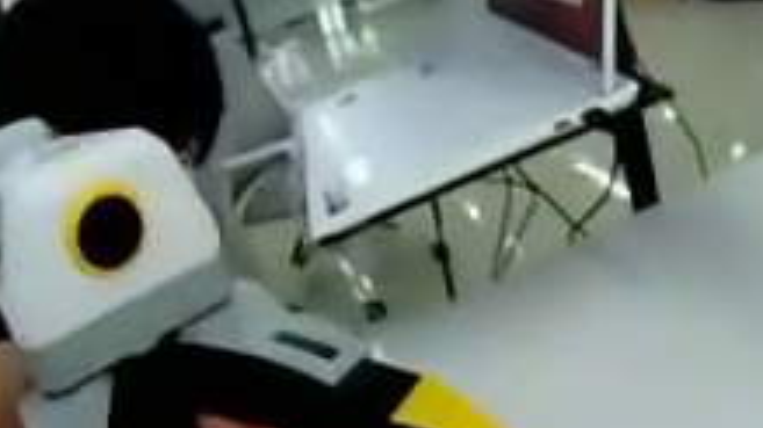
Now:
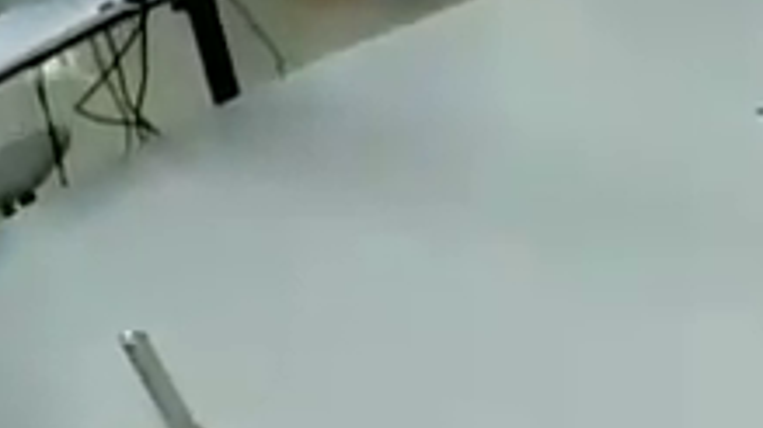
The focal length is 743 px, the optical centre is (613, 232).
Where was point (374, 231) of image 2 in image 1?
out of view
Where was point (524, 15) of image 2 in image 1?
out of view
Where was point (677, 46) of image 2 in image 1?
out of view
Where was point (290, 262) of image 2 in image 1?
out of view
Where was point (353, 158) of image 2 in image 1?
out of view
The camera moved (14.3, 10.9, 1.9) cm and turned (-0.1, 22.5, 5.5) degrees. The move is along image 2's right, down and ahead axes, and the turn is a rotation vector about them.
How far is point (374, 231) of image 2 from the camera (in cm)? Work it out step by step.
In image 1: out of view, so can't triangulate
Estimated depth ≈ 40.8 cm
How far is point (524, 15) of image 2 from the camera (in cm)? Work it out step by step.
In image 1: out of view, so can't triangulate
Estimated depth ≈ 79.8 cm
